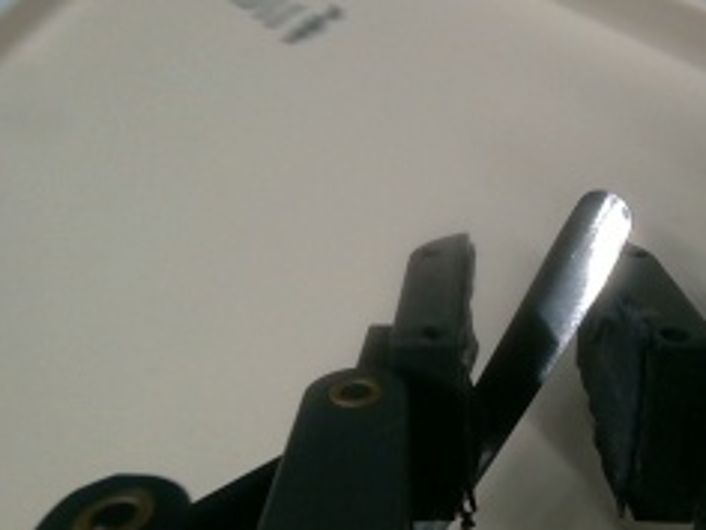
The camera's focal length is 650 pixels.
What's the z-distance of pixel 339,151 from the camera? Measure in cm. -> ~17.3 cm.
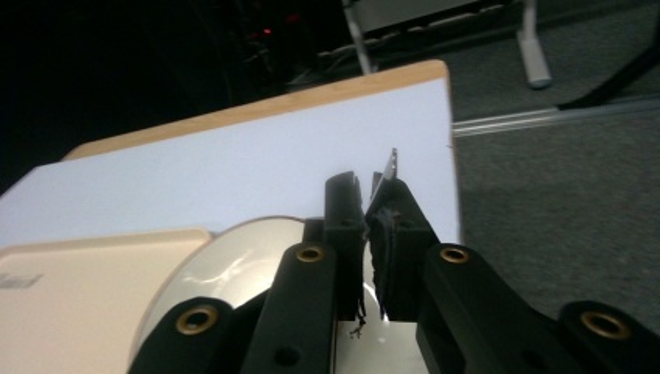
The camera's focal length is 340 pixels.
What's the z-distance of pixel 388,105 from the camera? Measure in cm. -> ~38.8 cm.
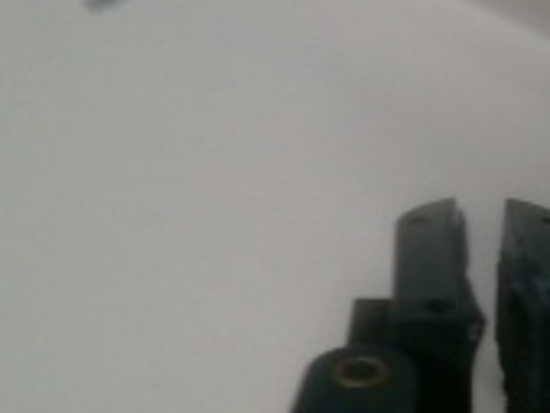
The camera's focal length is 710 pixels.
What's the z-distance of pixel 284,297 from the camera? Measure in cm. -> ~14.1 cm.
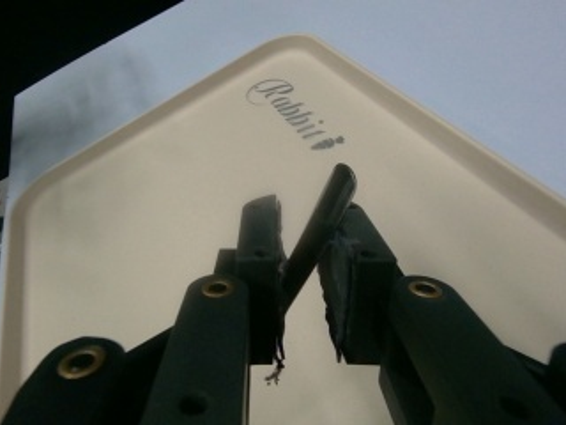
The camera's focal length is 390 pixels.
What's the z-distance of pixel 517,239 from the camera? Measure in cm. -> ~16.7 cm.
